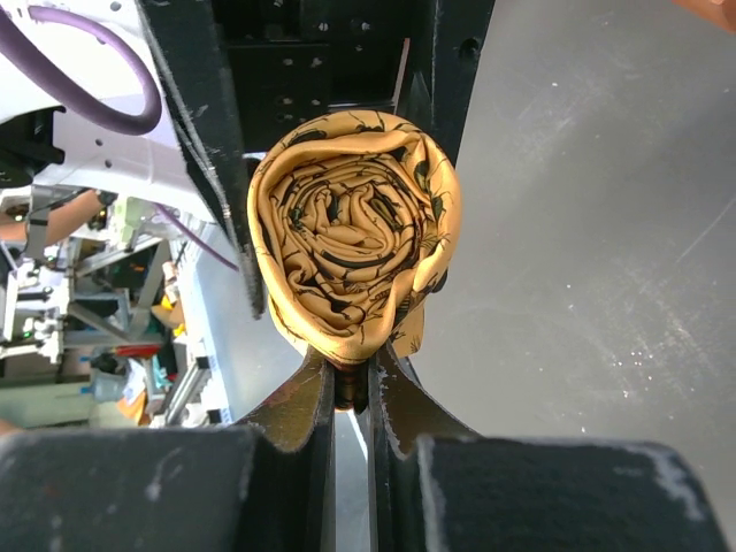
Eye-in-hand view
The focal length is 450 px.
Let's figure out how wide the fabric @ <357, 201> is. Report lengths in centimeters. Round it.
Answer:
About 6 cm, judging by the image.
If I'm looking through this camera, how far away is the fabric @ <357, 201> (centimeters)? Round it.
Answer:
About 13 cm.
